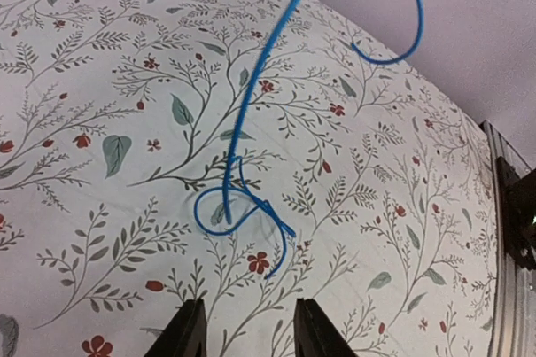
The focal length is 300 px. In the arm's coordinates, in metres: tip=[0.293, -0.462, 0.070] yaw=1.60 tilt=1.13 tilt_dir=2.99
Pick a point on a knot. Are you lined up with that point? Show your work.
Knot: pixel (263, 205)
Going straight down, the gripper lands at: (209, 326)
Offset right in the image ≈ 0.031 m
Offset up in the image ≈ 0.080 m
Image right, in the arm's axes = (cos(yaw), sin(yaw)) = (cos(1.60), sin(1.60)) = (-0.029, 1.000)
Image up, in the arm's axes = (-sin(yaw), cos(yaw)) = (-1.000, -0.029)
Move = offset right × image right + offset up × image up = 0.031 × (-0.029, 1.000) + 0.080 × (-1.000, -0.029) = (-0.081, 0.029) m
Goal = tip + move = (0.293, -0.462) + (-0.081, 0.029) = (0.212, -0.433) m
Distance to move = √((-0.081)² + 0.029²) = 0.086 m
Lined up (within 0.02 m)? 0.086 ≥ 0.02, so no
